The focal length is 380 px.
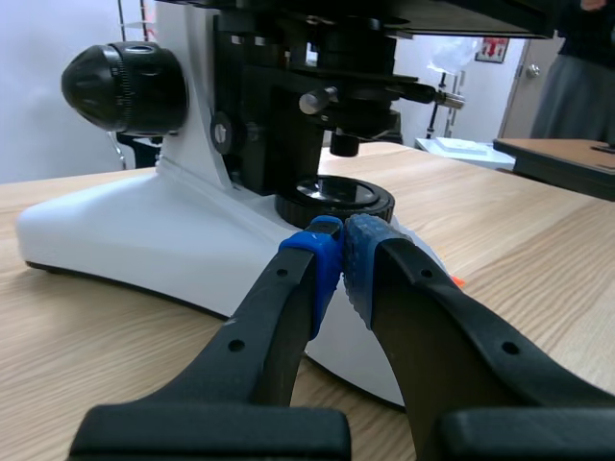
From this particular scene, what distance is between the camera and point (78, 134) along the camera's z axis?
4.426 ft

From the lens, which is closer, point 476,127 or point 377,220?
point 377,220

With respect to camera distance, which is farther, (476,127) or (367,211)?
(476,127)

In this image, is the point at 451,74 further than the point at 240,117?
Yes

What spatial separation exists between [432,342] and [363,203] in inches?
4.55

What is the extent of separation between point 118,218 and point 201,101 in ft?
0.287

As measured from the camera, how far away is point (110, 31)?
125.9 centimetres

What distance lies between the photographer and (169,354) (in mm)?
202

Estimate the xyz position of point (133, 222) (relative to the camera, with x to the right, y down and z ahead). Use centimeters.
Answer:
(-10.8, -0.9, 22.8)

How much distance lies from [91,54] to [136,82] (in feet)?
0.096

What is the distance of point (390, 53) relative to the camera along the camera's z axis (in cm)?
17.8

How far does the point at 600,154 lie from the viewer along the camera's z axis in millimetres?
983

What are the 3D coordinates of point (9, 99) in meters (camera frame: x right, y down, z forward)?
(-0.990, -0.453, 1.227)

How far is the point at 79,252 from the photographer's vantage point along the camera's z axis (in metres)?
0.234

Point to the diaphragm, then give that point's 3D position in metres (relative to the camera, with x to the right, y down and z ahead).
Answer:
(354,107), at (0.020, -0.061, 0.175)

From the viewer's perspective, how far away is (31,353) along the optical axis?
19.4 cm

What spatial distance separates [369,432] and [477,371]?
0.120 m

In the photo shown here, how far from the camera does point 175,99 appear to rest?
8.93 inches
